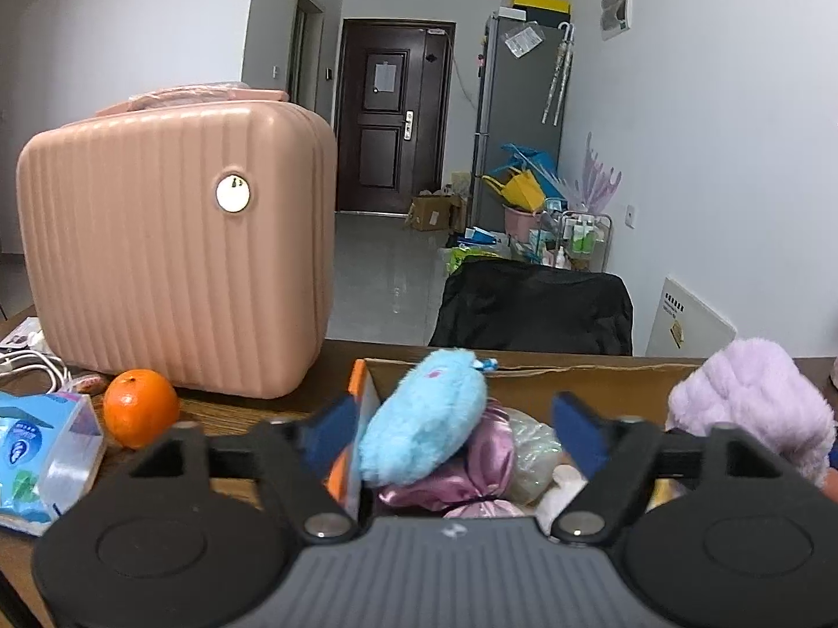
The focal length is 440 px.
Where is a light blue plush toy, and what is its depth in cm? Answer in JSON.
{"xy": [435, 408], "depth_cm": 19.5}
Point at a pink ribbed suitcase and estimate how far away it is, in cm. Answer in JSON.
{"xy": [177, 225], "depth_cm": 26.0}
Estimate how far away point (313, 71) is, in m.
3.341
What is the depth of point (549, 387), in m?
0.308
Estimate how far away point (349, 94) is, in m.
4.134
